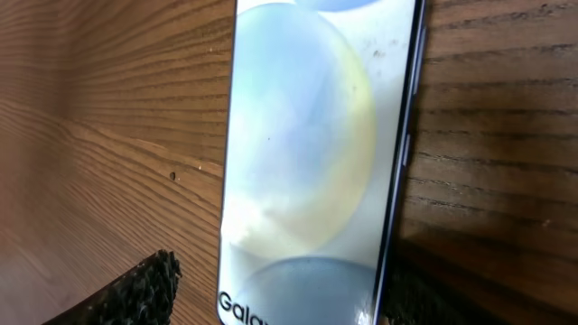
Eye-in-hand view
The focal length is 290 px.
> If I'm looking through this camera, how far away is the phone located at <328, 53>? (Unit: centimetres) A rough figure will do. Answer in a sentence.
It's 10 centimeters away.
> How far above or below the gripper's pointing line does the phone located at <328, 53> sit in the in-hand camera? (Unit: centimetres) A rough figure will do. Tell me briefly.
Looks like 6 centimeters up.
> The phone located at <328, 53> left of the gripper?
No.
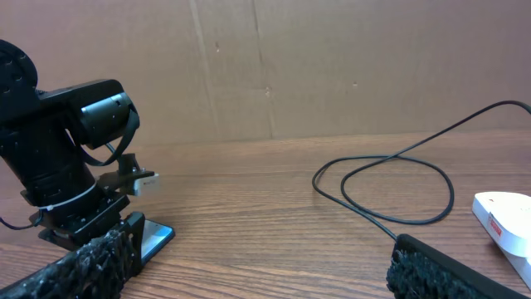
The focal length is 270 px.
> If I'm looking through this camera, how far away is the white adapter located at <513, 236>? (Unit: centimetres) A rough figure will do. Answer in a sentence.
It's 25 centimeters away.
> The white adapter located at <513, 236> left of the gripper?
No.
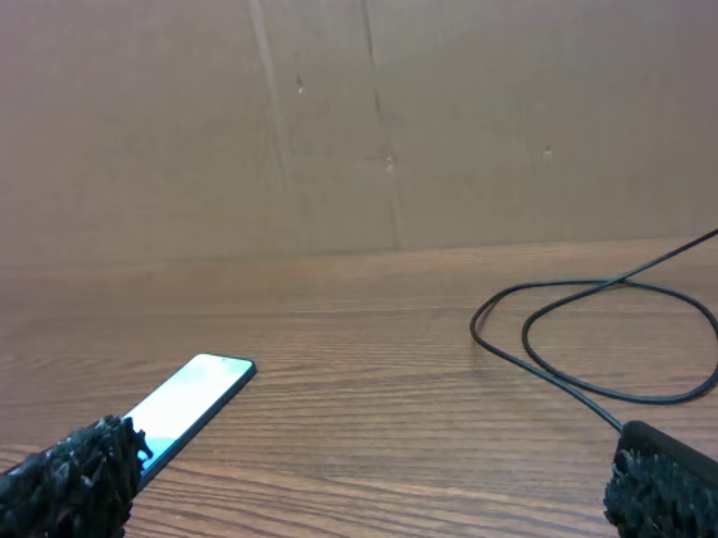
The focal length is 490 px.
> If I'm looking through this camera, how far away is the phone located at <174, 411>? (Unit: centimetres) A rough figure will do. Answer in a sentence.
It's 40 centimeters away.
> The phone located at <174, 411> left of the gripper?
Yes.
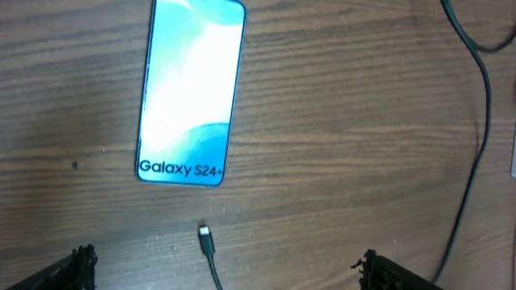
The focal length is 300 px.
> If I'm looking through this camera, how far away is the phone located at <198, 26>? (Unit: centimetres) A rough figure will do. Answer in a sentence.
It's 23 centimeters away.
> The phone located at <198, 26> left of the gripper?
Yes.
